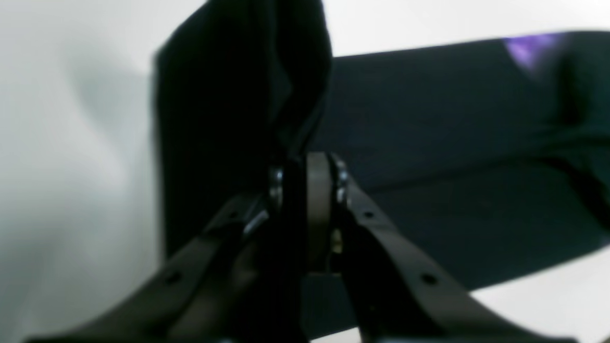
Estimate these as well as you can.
Input: Between the surface at <539, 1> and the surface at <59, 57>, what's the distance, in cm? Round it. Leave out the unit.
Output: 40
Input: Depth estimate for the surface at <510, 186>, please. I need it in cm. Round it. Leave out the unit.
Output: 22
Input: What distance is the surface at <539, 1> from the camera at, in cm? Round it. Leave out the unit.
Output: 26
Input: I'm wondering how far the surface at <59, 293> is from the surface at <410, 182>. I need it in cm. Round it. Leave out the unit.
Output: 24
Input: What depth does the camera see the surface at <410, 182> at, in cm? Round it. Leave out the unit.
Output: 21
Input: Which one is closer up, the surface at <59, 57> or the surface at <59, 293>?
Output: surface at <59, 293>
Input: How far from the surface at <510, 186> is the surface at <527, 147>, in cm? Round it. Leave out the unit.
Output: 4
Input: How far is the surface at <527, 147> from where the picture was taken, in cm? Round it. Leave out the unit.
Output: 23
